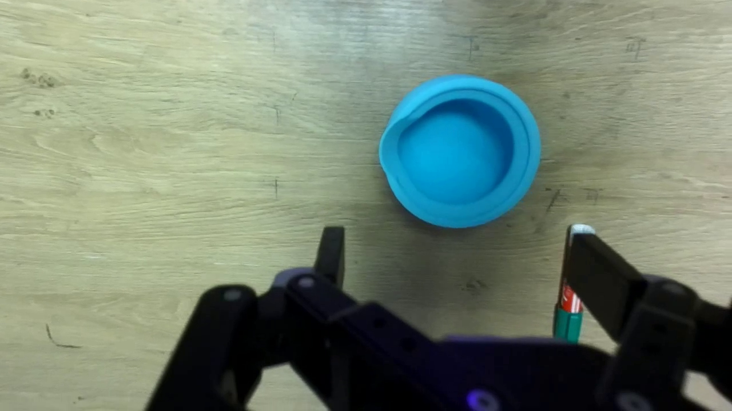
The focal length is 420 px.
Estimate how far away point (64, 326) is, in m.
0.419
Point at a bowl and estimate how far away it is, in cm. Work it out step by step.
Pixel: (461, 144)
Edge pixels: (390, 118), (530, 185)
Span in pixels = √((530 − 390)² + (185 − 118)²) = 155 px
Actual span ≈ 10.2 cm
Depth = focal length × actual span / span in pixels = 420 × 10.2 / 155 = 27.6 cm
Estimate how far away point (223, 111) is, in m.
0.340
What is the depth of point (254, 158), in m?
0.353
